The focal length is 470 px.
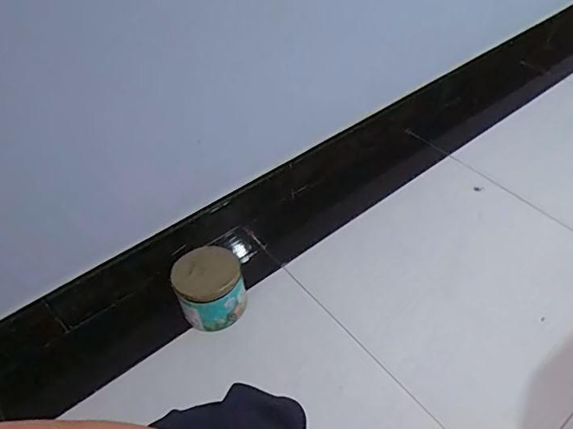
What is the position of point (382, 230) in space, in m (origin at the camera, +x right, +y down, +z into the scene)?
(0.234, 0.040, 1.127)

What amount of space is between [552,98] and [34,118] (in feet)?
4.88

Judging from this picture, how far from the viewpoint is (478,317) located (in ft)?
3.13

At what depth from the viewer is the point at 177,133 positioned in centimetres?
83.0

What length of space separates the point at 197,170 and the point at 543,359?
766 mm

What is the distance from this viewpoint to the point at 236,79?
867 millimetres

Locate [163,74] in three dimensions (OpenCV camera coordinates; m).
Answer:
(-0.179, -0.204, 0.689)

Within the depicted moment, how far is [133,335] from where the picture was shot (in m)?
1.07

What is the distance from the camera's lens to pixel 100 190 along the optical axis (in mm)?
797

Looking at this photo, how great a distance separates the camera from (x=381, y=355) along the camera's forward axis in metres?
0.91

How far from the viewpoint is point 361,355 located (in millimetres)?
902

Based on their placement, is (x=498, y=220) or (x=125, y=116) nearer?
(x=125, y=116)

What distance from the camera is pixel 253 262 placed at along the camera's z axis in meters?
1.19

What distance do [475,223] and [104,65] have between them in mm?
910

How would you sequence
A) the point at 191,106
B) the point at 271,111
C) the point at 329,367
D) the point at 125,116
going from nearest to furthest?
the point at 125,116
the point at 191,106
the point at 329,367
the point at 271,111

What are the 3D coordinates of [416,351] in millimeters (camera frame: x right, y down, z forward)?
(255, 270, 910)

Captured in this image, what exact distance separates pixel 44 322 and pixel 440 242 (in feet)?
2.83

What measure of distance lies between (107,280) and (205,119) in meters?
0.39

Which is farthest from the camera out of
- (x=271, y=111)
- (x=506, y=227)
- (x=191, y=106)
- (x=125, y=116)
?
(x=506, y=227)

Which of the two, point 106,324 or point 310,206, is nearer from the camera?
point 106,324

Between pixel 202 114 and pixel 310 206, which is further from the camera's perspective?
pixel 310 206

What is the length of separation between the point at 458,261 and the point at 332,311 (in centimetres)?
32.5

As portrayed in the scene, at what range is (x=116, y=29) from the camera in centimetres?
52.5
